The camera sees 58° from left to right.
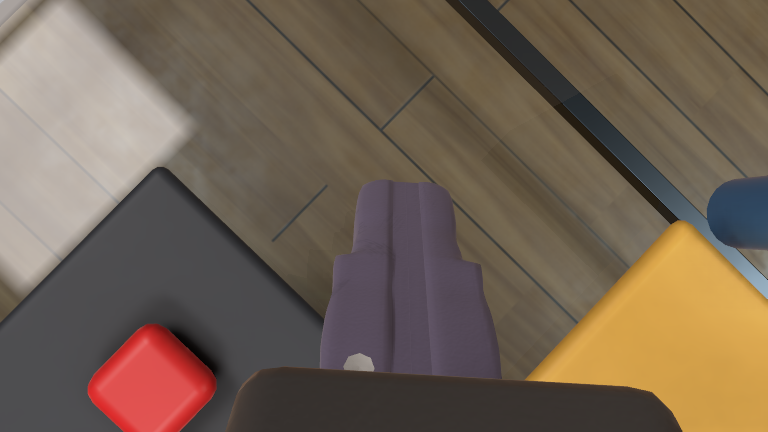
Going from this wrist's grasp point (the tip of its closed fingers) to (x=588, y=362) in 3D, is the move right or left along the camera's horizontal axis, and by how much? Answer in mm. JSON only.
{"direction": "right", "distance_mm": 104}

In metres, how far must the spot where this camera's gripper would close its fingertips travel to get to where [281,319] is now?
0.211

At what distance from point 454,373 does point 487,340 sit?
1.0 centimetres

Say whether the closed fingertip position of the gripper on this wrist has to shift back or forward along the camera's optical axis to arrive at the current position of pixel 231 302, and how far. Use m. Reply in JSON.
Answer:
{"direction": "forward", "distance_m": 0.193}

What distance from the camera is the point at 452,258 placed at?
5.15 inches

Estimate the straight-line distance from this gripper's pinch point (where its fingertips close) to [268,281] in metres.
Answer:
0.208

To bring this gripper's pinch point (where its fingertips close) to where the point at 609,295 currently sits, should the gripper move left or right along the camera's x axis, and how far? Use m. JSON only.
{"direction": "right", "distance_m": 0.116}

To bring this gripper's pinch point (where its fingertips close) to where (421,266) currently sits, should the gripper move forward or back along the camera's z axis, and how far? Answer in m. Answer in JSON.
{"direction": "back", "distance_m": 0.040}

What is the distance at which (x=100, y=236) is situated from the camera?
0.358 m

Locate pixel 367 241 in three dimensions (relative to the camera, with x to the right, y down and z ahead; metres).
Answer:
(-0.003, 0.005, 0.136)

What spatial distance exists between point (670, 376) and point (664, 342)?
0.018 m

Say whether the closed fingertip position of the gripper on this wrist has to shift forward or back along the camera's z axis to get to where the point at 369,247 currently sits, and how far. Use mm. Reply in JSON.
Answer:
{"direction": "back", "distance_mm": 36}

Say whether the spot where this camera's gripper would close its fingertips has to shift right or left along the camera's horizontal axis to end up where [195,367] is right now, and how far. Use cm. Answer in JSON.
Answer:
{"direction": "left", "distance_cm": 9.7}

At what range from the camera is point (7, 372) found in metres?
0.355

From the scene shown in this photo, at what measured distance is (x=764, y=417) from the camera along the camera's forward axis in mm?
374

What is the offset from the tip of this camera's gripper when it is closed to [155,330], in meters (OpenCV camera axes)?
(-0.116, 0.057, 0.172)

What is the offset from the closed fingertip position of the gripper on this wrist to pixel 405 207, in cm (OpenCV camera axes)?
(0.0, -0.1, -1.7)

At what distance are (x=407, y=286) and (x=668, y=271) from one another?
290mm

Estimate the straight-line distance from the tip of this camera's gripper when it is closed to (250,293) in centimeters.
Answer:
21.2

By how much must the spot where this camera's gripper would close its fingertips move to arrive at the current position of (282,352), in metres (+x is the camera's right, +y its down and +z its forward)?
(-0.058, 0.072, 0.195)
